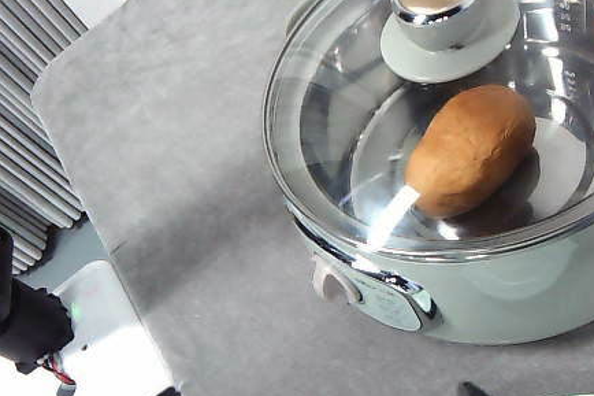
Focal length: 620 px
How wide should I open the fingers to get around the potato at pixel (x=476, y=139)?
58 mm

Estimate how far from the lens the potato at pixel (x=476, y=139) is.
363 mm

